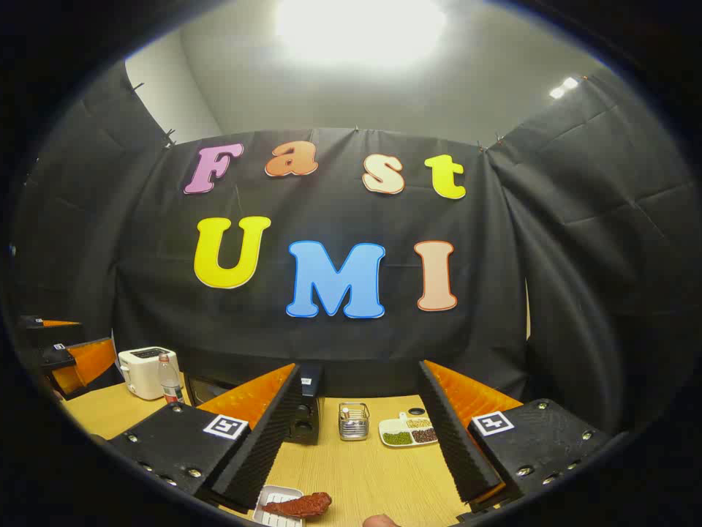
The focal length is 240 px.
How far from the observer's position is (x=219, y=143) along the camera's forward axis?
0.921m

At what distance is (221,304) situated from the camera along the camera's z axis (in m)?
0.762

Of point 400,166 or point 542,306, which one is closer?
point 542,306

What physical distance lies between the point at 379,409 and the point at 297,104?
8.092 feet

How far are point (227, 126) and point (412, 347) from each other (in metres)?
2.618

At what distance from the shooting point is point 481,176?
0.956 m

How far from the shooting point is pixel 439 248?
0.841 metres

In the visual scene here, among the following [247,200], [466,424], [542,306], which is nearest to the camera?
[466,424]

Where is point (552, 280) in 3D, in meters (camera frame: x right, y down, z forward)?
(0.738, 0.066, 0.625)

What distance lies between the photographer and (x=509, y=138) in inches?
33.76

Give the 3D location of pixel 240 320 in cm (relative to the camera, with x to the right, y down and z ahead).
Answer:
(-40.0, 23.1, 75.7)

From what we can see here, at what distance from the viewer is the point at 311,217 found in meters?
0.848

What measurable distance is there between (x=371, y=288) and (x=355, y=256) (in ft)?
0.451

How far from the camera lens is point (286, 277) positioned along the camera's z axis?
0.797 metres

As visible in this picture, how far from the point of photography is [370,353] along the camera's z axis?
29.17 inches

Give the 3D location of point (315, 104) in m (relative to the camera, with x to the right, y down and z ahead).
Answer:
(-0.331, -1.637, 1.651)

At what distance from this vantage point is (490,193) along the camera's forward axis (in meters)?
0.899

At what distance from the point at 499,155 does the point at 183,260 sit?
1588 mm

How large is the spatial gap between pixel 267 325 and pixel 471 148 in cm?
138.2

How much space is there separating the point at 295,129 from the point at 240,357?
1183 mm

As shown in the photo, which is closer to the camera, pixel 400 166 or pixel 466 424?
pixel 466 424

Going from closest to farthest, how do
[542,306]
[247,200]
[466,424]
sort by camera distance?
[466,424] < [542,306] < [247,200]

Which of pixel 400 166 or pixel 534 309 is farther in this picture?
pixel 400 166
